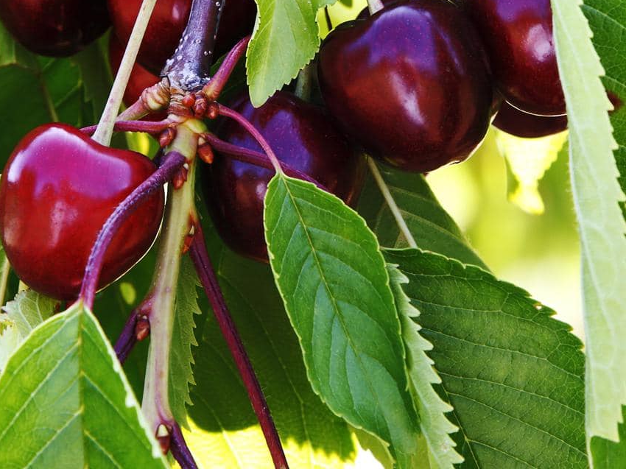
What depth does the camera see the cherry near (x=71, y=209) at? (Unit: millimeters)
201 mm.
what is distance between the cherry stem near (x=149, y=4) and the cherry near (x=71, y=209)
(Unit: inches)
1.3 in.
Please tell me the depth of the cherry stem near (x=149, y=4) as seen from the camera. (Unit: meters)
0.215 m.
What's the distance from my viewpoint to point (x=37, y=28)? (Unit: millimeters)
255 mm.
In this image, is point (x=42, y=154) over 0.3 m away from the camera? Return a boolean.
False
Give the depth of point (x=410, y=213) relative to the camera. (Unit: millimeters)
254 mm.
